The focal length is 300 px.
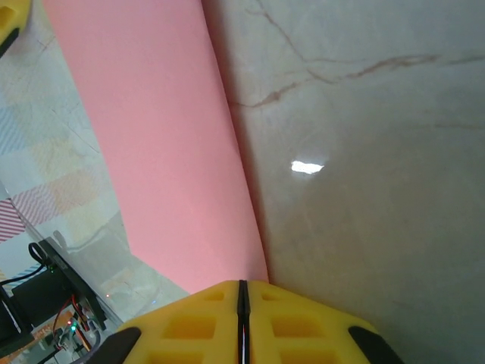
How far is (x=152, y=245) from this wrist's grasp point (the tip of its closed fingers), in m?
0.065

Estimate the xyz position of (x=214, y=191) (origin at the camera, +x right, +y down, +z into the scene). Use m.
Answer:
(-0.007, 0.002, 0.086)

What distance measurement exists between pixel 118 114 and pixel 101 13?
0.034m

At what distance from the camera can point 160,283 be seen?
0.514 feet

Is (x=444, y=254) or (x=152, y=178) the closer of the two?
(x=444, y=254)

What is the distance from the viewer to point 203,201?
92 mm

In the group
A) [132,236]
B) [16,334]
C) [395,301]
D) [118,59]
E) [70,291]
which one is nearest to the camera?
[395,301]

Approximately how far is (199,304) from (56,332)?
18.28 inches

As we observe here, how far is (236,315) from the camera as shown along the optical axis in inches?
2.70

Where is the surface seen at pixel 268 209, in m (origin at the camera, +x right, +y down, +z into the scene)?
(0.008, 0.007, 0.078)

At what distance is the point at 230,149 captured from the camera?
0.244ft

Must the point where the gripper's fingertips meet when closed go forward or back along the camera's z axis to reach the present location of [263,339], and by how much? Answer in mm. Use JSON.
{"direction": "back", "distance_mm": 34}

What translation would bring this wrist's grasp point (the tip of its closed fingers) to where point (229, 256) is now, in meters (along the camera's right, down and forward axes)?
(-0.005, -0.012, 0.001)

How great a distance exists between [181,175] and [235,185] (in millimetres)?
24

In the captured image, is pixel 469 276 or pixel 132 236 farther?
pixel 132 236

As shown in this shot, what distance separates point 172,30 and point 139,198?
3.00 inches

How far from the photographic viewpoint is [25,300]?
1.264ft

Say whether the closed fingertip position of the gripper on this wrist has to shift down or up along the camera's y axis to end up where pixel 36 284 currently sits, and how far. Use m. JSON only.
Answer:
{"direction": "down", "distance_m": 0.103}

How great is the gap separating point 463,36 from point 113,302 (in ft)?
1.069

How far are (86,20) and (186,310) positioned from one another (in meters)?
0.095

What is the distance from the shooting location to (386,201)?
5.4 centimetres

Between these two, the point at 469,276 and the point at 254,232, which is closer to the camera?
the point at 469,276

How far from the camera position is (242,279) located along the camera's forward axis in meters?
0.089

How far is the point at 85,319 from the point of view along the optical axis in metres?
0.424

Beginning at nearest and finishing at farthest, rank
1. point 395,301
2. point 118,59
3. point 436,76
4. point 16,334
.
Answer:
1. point 436,76
2. point 395,301
3. point 118,59
4. point 16,334

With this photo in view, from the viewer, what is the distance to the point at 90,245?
254 mm

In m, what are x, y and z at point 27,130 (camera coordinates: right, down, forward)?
(-0.165, -0.041, 0.230)
